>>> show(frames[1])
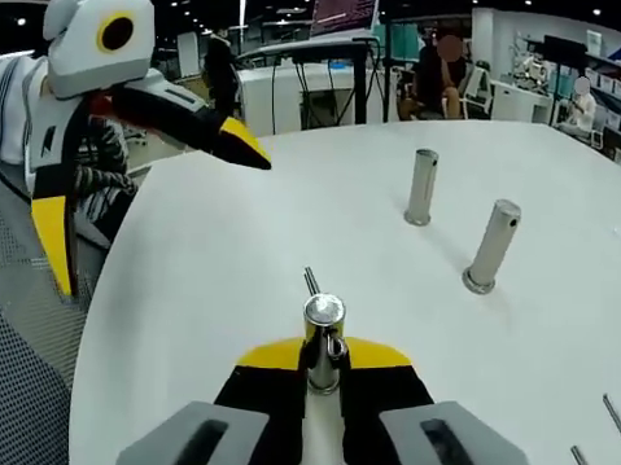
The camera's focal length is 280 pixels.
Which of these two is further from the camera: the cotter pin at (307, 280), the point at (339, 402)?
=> the cotter pin at (307, 280)
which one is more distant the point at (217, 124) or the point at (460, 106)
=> the point at (460, 106)
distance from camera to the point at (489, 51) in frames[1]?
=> 3847 millimetres
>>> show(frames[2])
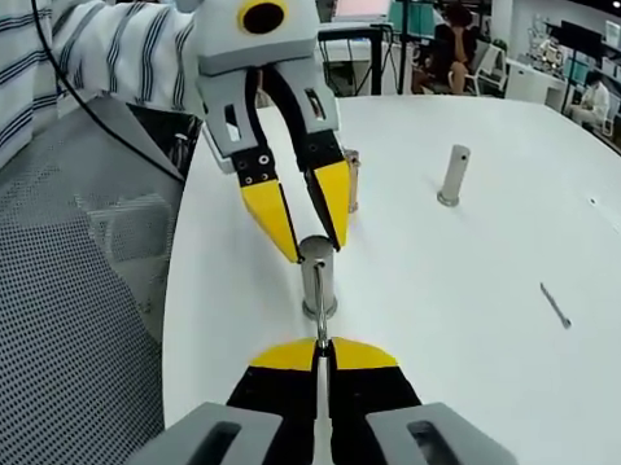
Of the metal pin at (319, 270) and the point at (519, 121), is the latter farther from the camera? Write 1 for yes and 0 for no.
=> 1
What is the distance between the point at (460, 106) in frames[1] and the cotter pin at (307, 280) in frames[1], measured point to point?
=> 2457 millimetres
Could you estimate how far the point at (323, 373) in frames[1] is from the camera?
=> 108 millimetres
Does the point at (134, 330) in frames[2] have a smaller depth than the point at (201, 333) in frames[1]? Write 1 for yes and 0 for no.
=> 0
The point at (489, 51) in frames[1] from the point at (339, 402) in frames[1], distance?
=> 6475 millimetres
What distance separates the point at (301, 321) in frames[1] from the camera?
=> 161 millimetres
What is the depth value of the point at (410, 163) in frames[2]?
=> 340 millimetres
